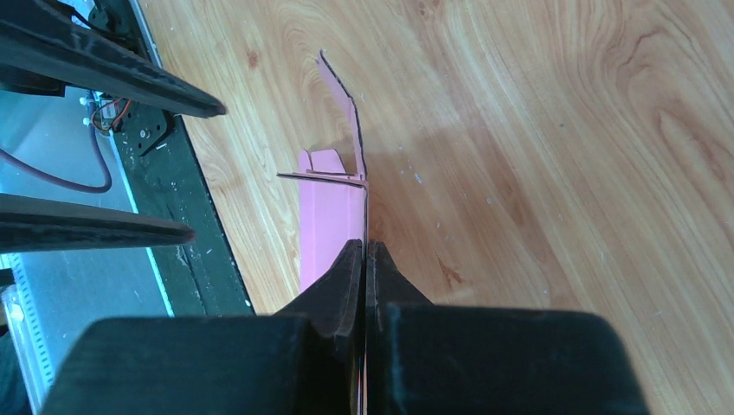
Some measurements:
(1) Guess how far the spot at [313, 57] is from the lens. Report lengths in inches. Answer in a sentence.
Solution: The spot at [313, 57] lies at roughly 12.4 inches from the camera.
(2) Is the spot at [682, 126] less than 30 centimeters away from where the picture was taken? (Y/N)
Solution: Y
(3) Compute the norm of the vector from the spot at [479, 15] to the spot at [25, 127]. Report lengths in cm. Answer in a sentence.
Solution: Measured point to point, the spot at [479, 15] and the spot at [25, 127] are 68.5 centimeters apart.
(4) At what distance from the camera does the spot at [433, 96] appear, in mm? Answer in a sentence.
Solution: The spot at [433, 96] lies at roughly 268 millimeters from the camera.
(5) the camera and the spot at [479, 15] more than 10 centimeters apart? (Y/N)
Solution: Y
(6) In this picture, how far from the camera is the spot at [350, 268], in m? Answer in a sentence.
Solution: The estimated depth of the spot at [350, 268] from the camera is 0.109 meters.
